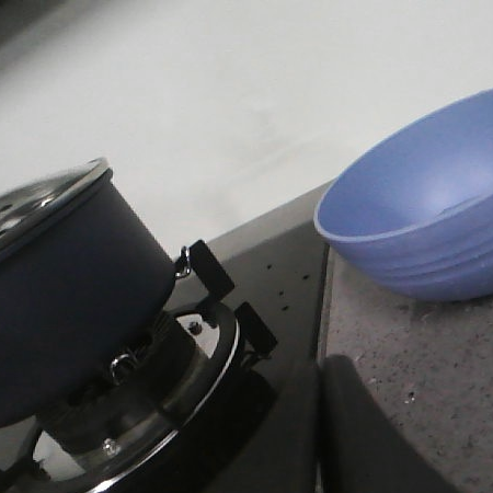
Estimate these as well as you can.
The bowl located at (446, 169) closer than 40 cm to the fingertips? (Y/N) Y
